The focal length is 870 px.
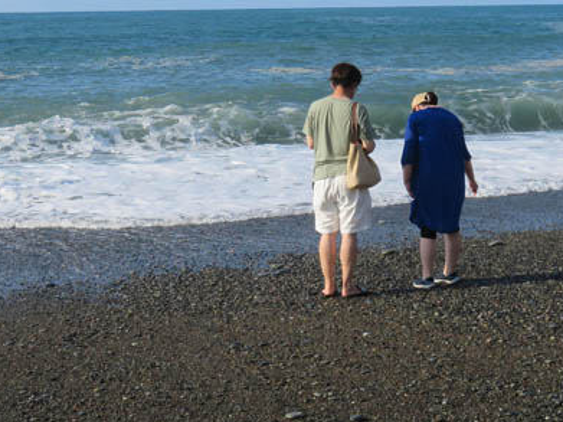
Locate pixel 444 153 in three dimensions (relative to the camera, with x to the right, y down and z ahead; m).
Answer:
(1.20, -0.43, 6.34)

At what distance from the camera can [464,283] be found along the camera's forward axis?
651 cm

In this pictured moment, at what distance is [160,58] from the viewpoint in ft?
109

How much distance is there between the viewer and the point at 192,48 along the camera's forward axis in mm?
38267

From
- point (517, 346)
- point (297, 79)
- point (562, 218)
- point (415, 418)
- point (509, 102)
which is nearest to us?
point (415, 418)

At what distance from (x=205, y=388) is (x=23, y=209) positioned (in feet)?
17.3

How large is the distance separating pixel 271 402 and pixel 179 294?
212 cm

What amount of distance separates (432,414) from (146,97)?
1719 centimetres

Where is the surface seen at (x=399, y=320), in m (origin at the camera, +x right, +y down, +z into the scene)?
(0.78, 0.72, 5.73)

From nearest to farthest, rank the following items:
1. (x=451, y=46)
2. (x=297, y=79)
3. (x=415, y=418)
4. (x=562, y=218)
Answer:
1. (x=415, y=418)
2. (x=562, y=218)
3. (x=297, y=79)
4. (x=451, y=46)

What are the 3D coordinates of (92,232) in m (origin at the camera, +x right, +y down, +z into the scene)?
(-1.80, 0.20, 8.47)

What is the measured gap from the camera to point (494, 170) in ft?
36.7

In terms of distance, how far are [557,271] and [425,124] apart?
5.29 ft

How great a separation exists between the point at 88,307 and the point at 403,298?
225cm

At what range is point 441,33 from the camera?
46603 millimetres

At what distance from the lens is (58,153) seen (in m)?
14.2

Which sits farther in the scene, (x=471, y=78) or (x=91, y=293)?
(x=471, y=78)

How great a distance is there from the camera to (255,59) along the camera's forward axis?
32277 millimetres

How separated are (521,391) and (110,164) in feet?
28.2

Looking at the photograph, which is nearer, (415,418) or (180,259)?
(415,418)

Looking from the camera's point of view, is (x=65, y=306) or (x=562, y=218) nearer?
(x=65, y=306)

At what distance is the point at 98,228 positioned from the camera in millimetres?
8623

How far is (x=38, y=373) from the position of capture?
16.7 ft
